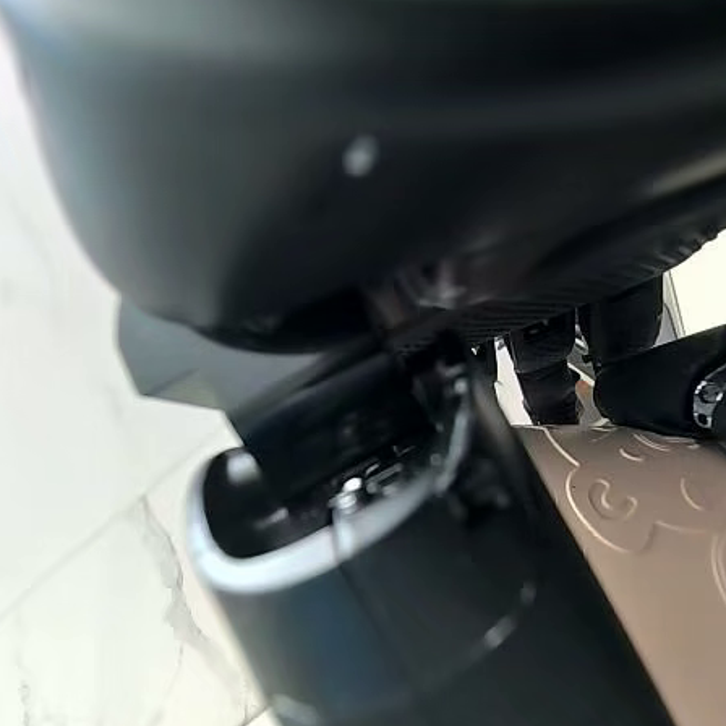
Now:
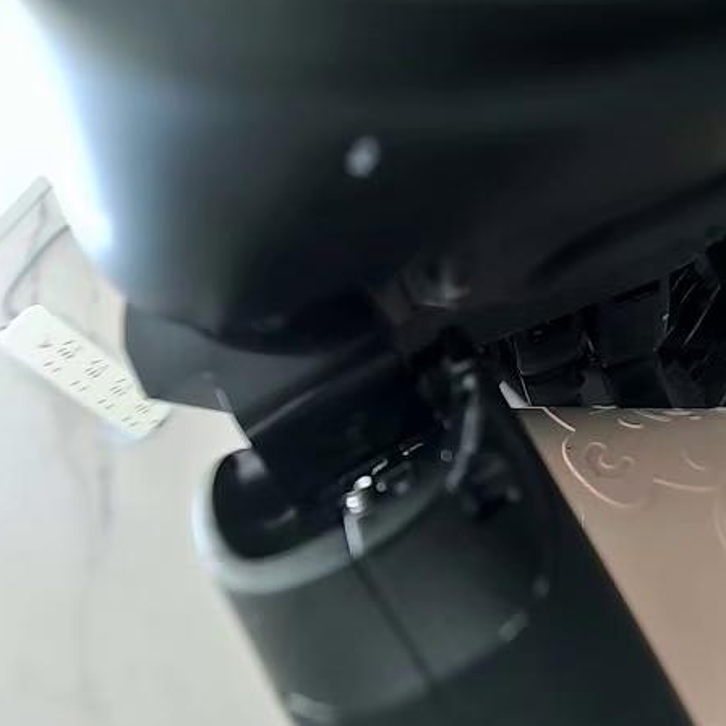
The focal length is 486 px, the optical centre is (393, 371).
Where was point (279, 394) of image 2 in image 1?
moved
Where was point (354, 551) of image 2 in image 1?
moved
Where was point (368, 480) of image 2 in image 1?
moved
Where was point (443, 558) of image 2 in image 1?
moved
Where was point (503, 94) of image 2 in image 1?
on the gripper
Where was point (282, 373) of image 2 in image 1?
moved
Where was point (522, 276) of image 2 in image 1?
on the gripper
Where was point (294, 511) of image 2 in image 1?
on the gripper
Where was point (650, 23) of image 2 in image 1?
on the gripper
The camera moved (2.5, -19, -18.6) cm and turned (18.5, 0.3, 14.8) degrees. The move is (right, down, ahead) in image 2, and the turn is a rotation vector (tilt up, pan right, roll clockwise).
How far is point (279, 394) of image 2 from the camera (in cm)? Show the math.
Same point in image 1: it moved, so can't triangulate
Depth by eye ≈ 6.9 cm
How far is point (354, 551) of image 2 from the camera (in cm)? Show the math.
Same point in image 1: it moved, so can't triangulate
Depth by eye ≈ 6.0 cm
